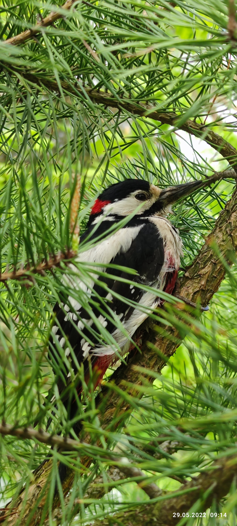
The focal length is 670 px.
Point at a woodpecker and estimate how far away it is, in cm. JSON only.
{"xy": [116, 284], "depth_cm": 39.6}
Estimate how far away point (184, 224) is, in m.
0.434
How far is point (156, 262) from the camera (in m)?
0.400
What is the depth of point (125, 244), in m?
0.406
